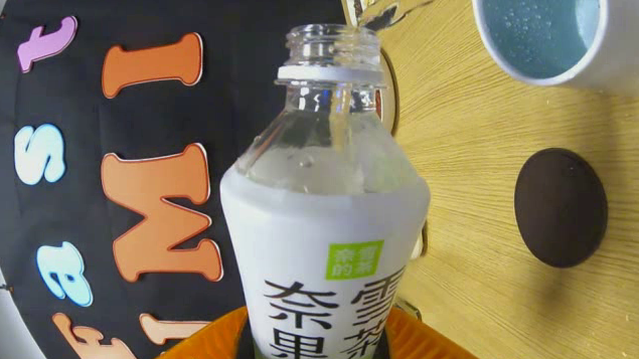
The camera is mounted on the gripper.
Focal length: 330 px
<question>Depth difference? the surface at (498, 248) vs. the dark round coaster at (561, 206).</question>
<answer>80 millimetres</answer>
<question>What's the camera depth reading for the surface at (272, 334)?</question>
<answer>93 millimetres</answer>
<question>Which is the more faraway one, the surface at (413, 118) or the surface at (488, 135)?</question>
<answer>the surface at (413, 118)</answer>
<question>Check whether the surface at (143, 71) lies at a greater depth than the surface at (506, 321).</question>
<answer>yes</answer>
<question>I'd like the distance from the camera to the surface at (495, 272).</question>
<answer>266 millimetres</answer>
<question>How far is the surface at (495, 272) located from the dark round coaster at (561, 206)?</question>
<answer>114 millimetres</answer>
